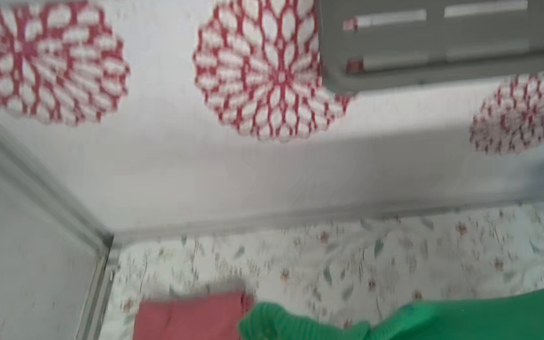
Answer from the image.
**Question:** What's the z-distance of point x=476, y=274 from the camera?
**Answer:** 19.3 inches.

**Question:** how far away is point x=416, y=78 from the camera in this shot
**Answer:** 11.1 inches.

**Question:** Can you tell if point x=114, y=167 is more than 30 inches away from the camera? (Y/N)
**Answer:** N.

